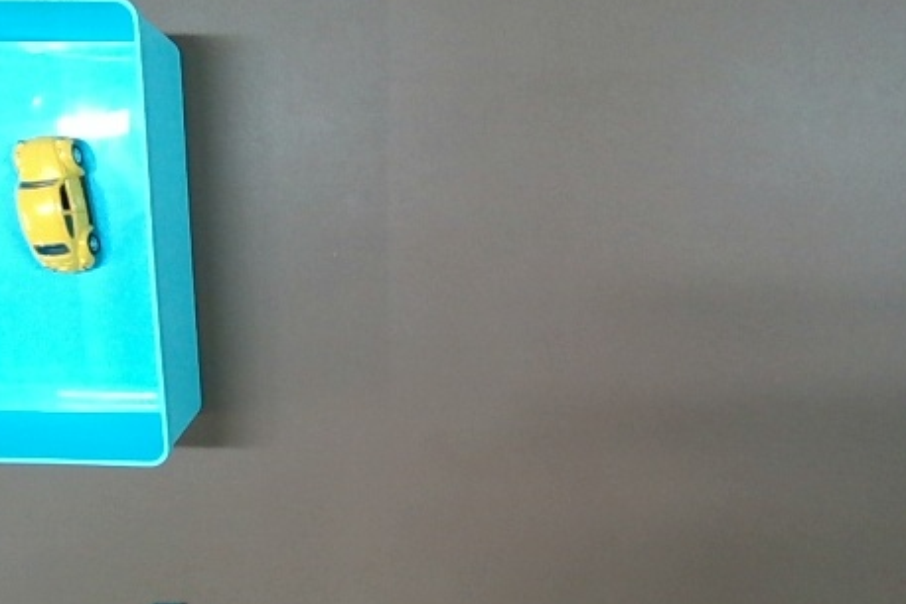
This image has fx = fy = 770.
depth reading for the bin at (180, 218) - 23.4 inches
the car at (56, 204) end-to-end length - 4.0 inches
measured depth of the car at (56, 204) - 22.8 inches
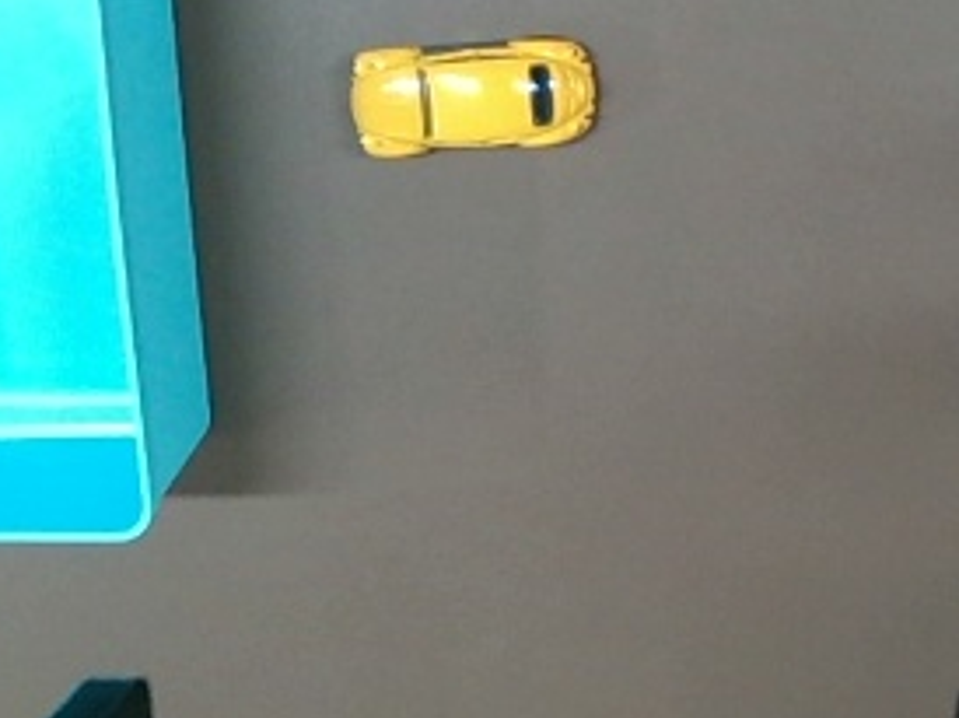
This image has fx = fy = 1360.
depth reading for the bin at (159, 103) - 22.9 inches
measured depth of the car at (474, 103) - 22.7 inches
